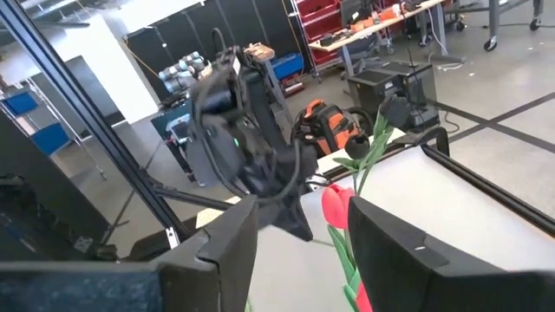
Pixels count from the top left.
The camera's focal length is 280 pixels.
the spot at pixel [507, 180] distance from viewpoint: 64.2 inches
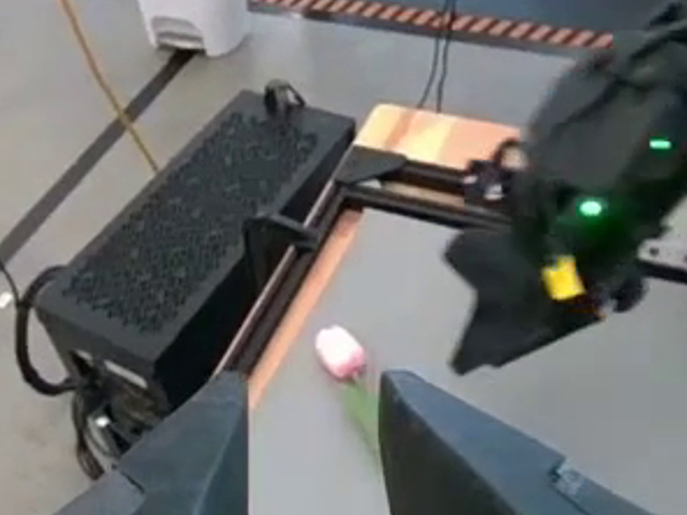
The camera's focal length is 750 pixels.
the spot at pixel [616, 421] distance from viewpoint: 24.0 inches
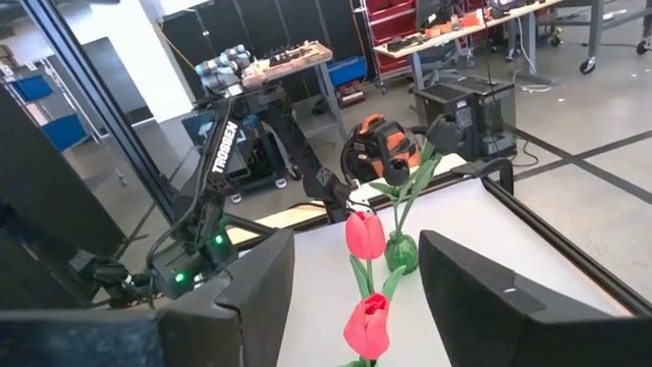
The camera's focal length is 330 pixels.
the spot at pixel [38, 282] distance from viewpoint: 82.5 inches
